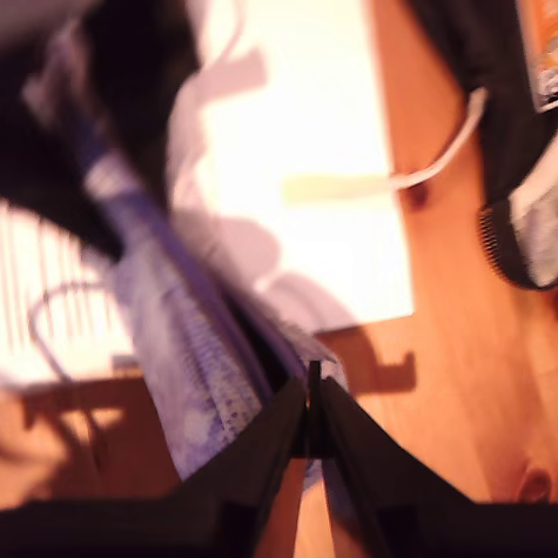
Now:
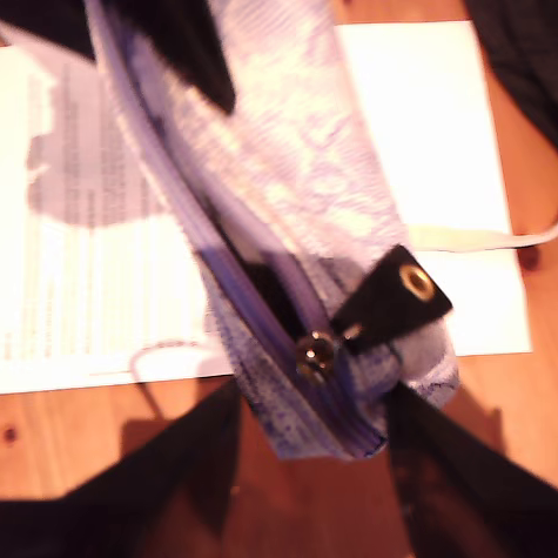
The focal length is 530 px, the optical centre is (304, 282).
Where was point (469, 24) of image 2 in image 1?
out of view
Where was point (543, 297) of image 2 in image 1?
[429, 234]
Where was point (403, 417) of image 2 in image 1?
on the gripper
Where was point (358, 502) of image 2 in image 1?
hidden
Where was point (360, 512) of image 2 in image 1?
hidden
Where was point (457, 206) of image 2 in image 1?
[352, 134]
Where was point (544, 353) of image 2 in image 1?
[426, 288]
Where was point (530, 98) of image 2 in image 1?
[431, 22]
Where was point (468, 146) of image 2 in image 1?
[365, 69]
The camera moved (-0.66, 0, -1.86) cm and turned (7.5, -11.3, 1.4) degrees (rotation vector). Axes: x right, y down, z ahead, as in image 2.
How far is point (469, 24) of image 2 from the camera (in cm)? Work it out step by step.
In image 1: out of view, so can't triangulate
Depth by eye ≈ 33.6 cm
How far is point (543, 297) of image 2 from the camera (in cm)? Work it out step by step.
In image 1: (429, 234)
Lens distortion: small
Corrected for the turn = (429, 234) rotated by (-7.5, 11.3, -1.4) degrees = (545, 298)
Shift in x = 545 - 543 = 2 px, too small to triangulate
Depth by eye ≈ 29.5 cm
